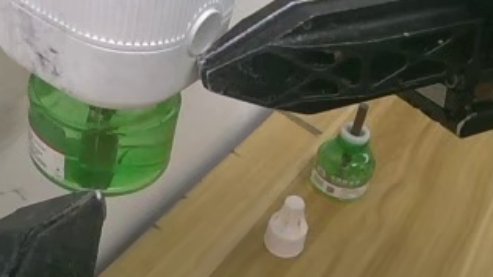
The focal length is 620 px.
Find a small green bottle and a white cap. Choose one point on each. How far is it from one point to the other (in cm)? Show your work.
Small green bottle: pixel (345, 165), depth ≈ 44.7 cm
White cap: pixel (288, 224), depth ≈ 39.8 cm
Offset across the image ≈ 5.6 cm
Depth offset = 44.7 − 39.8 = 4.9 cm
Total distance = √(offset across the image² + depth offset²) = √(5.6² + 4.9²) = 7.4 cm
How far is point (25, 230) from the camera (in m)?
0.08
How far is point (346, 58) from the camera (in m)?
0.15
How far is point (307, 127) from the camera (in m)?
0.51
